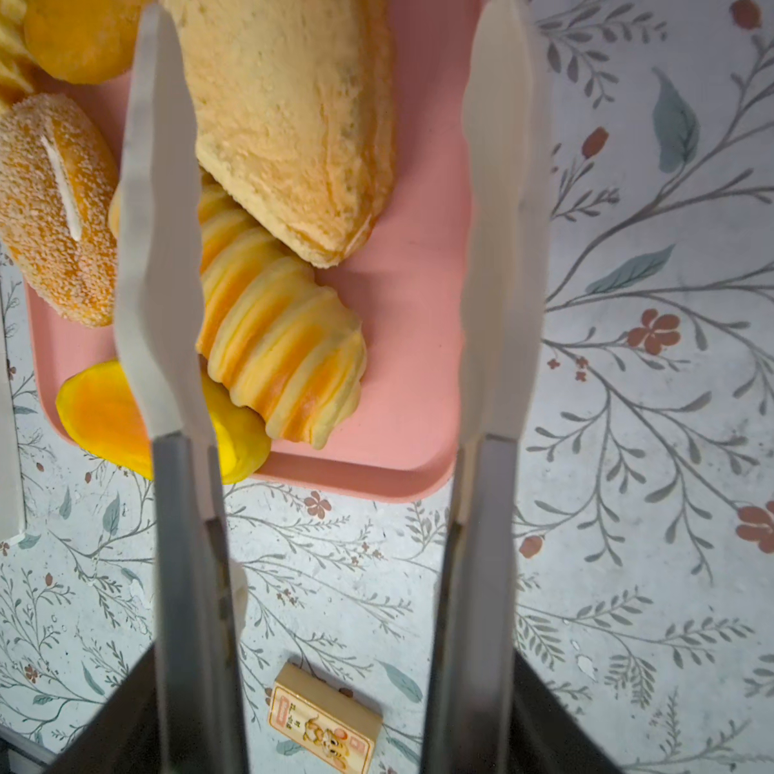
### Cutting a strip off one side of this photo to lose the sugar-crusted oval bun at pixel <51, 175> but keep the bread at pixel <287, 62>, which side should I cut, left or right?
left

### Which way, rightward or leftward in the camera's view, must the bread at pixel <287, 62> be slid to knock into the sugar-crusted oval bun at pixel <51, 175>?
leftward

